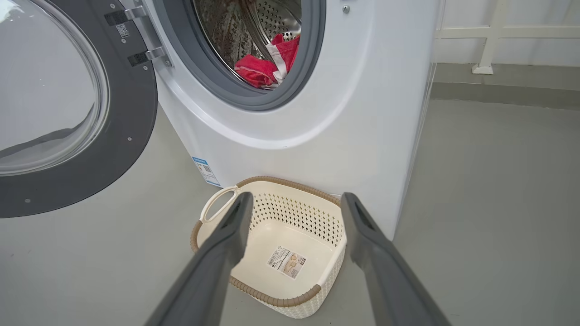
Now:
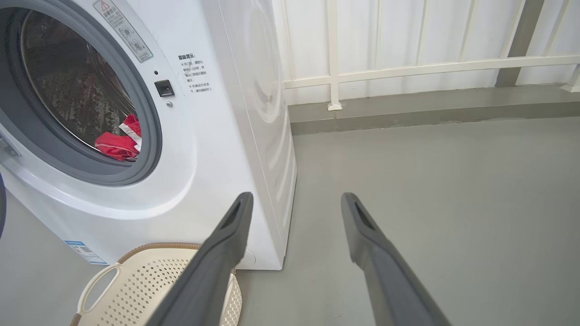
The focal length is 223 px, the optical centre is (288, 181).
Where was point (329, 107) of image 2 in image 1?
[474, 70]
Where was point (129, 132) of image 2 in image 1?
[274, 54]
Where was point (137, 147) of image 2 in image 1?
[277, 74]
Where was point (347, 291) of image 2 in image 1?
[471, 291]
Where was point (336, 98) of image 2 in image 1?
[490, 58]
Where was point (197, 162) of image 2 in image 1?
[353, 91]
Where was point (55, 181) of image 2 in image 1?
[197, 97]
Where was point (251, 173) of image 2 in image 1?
[418, 116]
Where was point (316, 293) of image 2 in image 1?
[429, 280]
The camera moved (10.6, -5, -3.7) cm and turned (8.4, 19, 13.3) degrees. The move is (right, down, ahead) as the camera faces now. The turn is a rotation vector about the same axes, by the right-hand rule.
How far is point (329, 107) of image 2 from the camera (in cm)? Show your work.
Same point in image 1: (474, 70)
Lens distortion: too large to triangulate
Depth: about 116.5 cm
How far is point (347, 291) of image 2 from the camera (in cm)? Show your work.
Same point in image 1: (471, 291)
Lens distortion: too large to triangulate
Depth: about 49.8 cm
